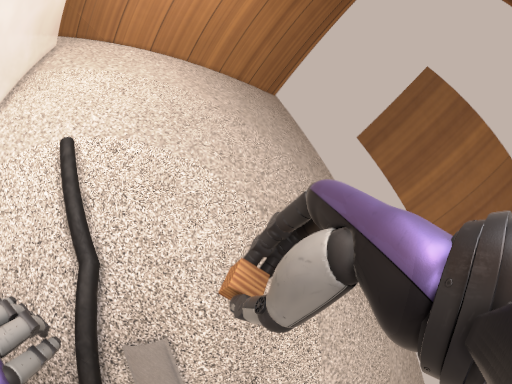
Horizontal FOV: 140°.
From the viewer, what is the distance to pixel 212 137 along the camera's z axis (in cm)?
121.8

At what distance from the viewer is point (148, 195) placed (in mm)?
749

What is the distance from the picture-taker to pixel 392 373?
0.803 meters

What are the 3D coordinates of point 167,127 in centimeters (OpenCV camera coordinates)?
(-48.7, -35.5, 104.2)

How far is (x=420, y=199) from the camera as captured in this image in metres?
3.374

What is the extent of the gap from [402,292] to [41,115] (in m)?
1.269

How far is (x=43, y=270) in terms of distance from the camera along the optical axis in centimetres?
35.6

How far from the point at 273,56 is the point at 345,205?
2.476m

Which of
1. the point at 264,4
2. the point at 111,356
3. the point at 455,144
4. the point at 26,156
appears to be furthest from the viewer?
the point at 455,144

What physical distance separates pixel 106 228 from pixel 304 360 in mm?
917

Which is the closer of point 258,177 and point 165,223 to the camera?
point 165,223

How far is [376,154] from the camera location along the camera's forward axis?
13.778 feet

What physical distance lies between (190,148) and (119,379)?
3.429 ft

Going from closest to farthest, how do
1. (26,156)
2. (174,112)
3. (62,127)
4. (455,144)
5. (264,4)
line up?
(26,156) < (62,127) < (174,112) < (264,4) < (455,144)

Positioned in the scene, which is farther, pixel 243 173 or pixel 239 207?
pixel 243 173

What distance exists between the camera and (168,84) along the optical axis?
51.85 inches

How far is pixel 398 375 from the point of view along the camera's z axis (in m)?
0.811

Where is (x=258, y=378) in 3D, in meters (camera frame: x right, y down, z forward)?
(0.009, 0.655, 0.528)

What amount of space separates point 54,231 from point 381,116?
17.842ft

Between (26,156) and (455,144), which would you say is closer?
(26,156)

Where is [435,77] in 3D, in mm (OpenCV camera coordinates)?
(3960, -2526, 2894)

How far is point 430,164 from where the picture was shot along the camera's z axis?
3.207m

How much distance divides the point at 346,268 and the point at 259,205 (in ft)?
3.222
